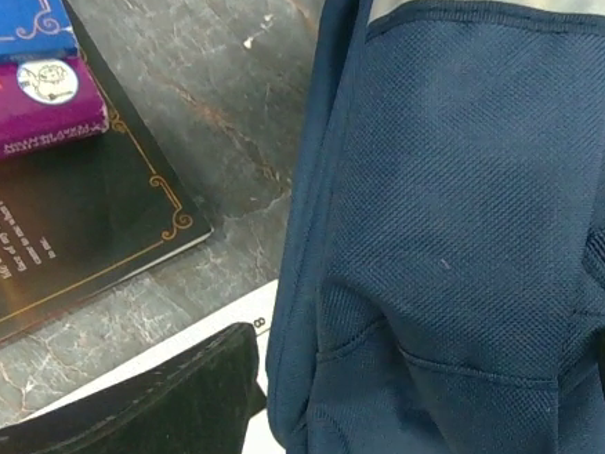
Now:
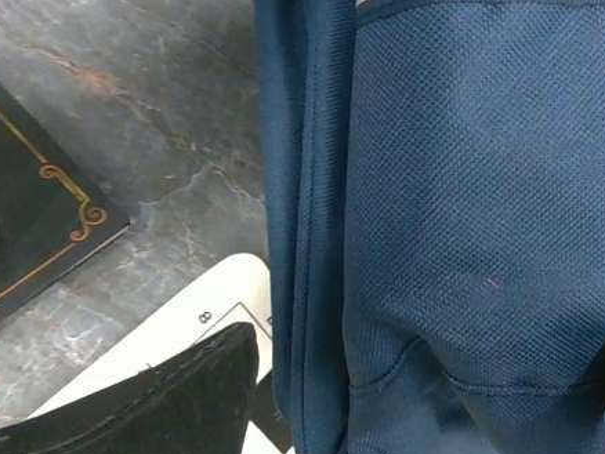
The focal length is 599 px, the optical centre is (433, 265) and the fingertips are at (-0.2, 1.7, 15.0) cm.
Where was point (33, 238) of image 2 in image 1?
[134, 231]
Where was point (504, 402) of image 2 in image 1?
[450, 381]
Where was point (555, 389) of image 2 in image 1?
[497, 376]
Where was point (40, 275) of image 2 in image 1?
[133, 262]
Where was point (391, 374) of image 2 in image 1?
[352, 345]
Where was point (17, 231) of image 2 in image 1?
[123, 224]
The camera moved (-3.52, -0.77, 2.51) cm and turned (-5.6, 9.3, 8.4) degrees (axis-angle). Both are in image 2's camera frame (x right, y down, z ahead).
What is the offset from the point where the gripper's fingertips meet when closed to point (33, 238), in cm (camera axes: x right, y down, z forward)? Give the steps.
In image 1: (134, 231)
Lens distortion: small
Corrected for the turn = (134, 231) rotated by (5.6, -9.3, -8.4) degrees = (-9, 222)
Shift in x = -9 - 33 = -42 px
Pixels from centre = -9 - 433 = -442 px
Depth = (focal length * move right - pixels from centre * move ahead) / shift = (599 * (-3.52) - (-442) * 2.51) / (-42) = (-2108.48 - (-1109.42)) / (-42) = -999.06 / (-42) = 23.8 cm
Right of the camera ~ -16.1 cm
Down from the camera ~ -1.1 cm
From the fingertips = (right, down, depth) - fingertips = (-16.1, -1.1, 23.8) - (-0.2, 1.7, 15.0) = (-15.9, -2.8, 8.8) cm
Between the fingers? no
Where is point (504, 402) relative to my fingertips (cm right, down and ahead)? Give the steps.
In image 1: (450, 381)
Lens distortion: small
Corrected for the turn = (450, 381) rotated by (5.6, -9.3, -8.4) degrees = (365, 325)
Shift in x = 365 - 504 = -139 px
Pixels from centre = 365 - 433 = -68 px
Depth = (focal length * move right - pixels from centre * move ahead) / shift = (599 * (-3.52) - (-68) * 2.51) / (-139) = (-2108.48 - (-170.68)) / (-139) = -1937.8 / (-139) = 13.9 cm
Right of the camera = (x - centre x) * depth / focal length = (504 - 433) * 13.9 / 599 = 1.6 cm
Down from the camera = (y - centre y) * depth / focal length = (402 - 265) * 13.9 / 599 = 3.2 cm
From the fingertips = (right, down, depth) - fingertips = (1.6, 3.2, 13.9) - (-0.2, 1.7, 15.0) = (1.8, 1.5, -1.1) cm
Between the fingers? yes
